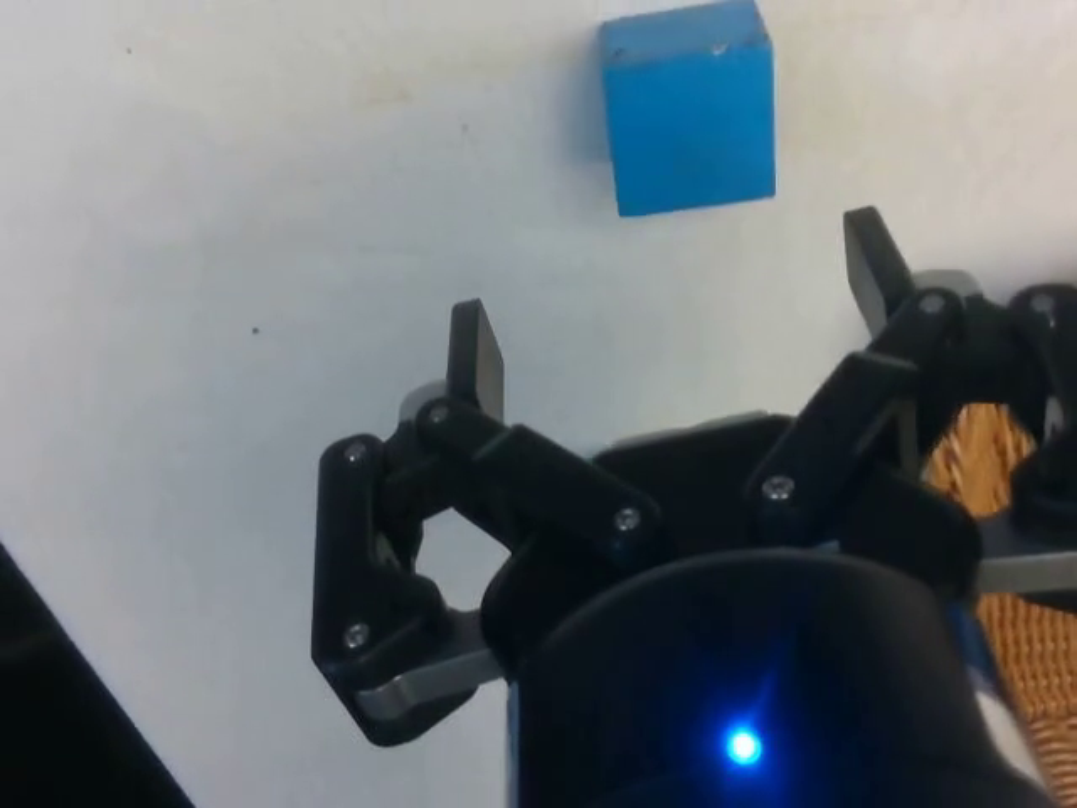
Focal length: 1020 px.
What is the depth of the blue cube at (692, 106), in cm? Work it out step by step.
Real size: about 5.0 cm
Endpoints: (606, 118), (775, 96)
Size in pixels = sqrt((775 - 606)^2 + (118 - 96)^2) = 170 px
Depth = focal length * real size / size in pixels = 1020 * 5.0 / 170 = 30.0 cm
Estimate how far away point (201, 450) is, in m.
0.46
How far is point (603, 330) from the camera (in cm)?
41.1
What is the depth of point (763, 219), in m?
0.38
